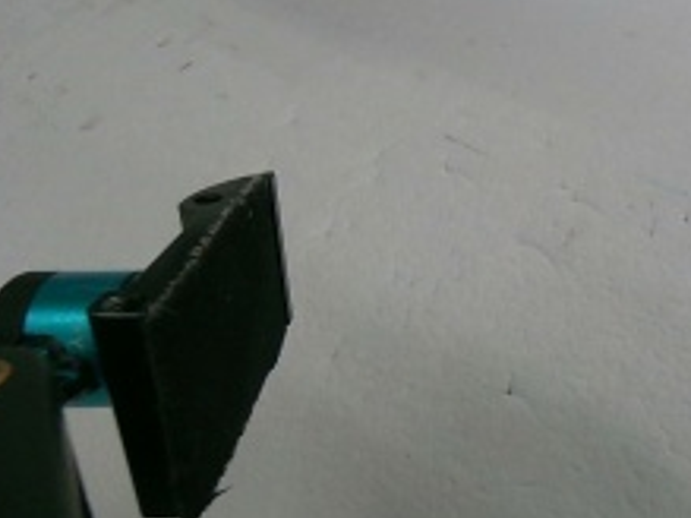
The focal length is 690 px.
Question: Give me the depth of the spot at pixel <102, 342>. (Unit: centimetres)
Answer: Approx. 7.6 centimetres.

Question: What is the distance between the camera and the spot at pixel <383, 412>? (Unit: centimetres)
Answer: Approx. 13.7 centimetres.

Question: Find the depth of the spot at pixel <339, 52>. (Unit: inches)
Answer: Approx. 8.2 inches.

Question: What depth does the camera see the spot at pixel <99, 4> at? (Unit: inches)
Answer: Approx. 9.2 inches.

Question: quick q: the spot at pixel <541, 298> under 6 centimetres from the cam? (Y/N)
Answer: N.

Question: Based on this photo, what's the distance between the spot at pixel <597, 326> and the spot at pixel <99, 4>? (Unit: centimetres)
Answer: Approx. 18.7 centimetres.

